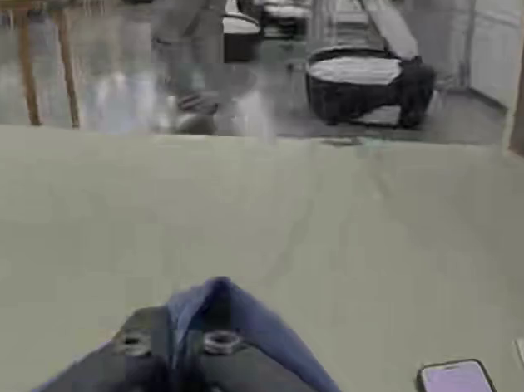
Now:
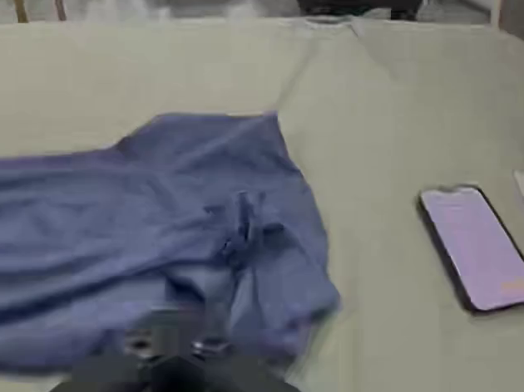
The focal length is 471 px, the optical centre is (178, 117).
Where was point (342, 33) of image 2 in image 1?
[352, 162]
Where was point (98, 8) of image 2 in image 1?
[108, 89]
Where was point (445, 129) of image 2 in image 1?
[451, 286]
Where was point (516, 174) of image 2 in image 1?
[518, 342]
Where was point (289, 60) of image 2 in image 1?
[299, 197]
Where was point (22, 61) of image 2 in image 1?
[29, 178]
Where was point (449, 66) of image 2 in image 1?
[459, 205]
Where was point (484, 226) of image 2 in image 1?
out of view
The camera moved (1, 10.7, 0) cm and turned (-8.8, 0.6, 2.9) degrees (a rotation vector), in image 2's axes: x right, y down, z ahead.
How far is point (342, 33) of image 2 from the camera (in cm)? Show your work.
In image 1: (352, 162)
Lens distortion: too large to triangulate
Estimated depth ≈ 93.9 cm
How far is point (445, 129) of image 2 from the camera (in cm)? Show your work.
In image 1: (451, 286)
Lens distortion: too large to triangulate
Estimated depth ≈ 56.6 cm
